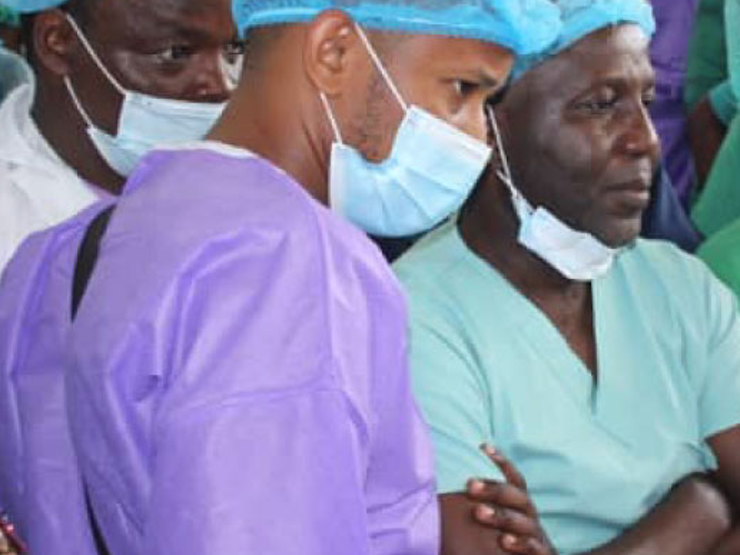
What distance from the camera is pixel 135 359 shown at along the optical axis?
110 centimetres

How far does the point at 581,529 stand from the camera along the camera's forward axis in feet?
5.77

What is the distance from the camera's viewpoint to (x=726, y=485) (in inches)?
73.6

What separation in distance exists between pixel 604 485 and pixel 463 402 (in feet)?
0.69

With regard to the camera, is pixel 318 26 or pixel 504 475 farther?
pixel 504 475

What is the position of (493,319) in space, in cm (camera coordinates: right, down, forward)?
(15, 5, 182)

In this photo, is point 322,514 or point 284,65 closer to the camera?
point 322,514

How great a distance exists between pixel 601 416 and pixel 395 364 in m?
0.65

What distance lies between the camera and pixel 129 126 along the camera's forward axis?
2.23 meters

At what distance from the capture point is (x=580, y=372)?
1.83 m

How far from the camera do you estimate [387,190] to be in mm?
1424

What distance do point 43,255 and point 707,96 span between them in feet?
8.49

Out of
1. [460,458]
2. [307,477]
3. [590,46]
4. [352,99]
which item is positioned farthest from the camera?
[590,46]

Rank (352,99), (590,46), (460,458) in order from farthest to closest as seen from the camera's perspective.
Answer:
(590,46) → (460,458) → (352,99)

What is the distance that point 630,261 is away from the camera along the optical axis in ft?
6.58

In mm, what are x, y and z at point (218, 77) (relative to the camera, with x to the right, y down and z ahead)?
(-224, -298, 2282)

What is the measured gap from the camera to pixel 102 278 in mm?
1164

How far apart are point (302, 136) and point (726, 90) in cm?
226

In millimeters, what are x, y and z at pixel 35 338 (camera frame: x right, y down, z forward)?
(-282, 53, 1298)

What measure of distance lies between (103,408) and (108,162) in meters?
1.21

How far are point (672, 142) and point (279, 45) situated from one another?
104 inches

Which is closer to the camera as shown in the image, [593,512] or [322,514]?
[322,514]

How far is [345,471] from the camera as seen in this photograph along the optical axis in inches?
43.0
